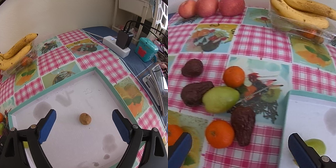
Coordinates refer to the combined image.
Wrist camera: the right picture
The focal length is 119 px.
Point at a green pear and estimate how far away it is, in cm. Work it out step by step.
Location: (221, 99)
Edge pixels: (205, 109), (234, 89)
Size in pixels = sqrt((234 - 205)**2 + (109 - 89)**2) = 35 px
Actual size ~ 4.6 cm
Distance = focal length * actual size / size in pixels = 119 * 4.6 / 35 = 15.6 cm
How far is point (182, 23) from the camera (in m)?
0.28
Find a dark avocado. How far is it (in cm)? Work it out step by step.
Location: (243, 124)
Edge pixels: (243, 106), (243, 146)
Size in pixels = 146 - 106 = 40 px
Actual size ~ 5.2 cm
Distance = focal length * actual size / size in pixels = 119 * 5.2 / 40 = 15.5 cm
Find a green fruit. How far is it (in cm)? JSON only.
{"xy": [316, 145], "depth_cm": 11.7}
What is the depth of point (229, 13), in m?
0.26
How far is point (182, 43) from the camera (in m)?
0.24
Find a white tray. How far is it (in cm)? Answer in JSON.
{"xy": [333, 99], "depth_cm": 15.0}
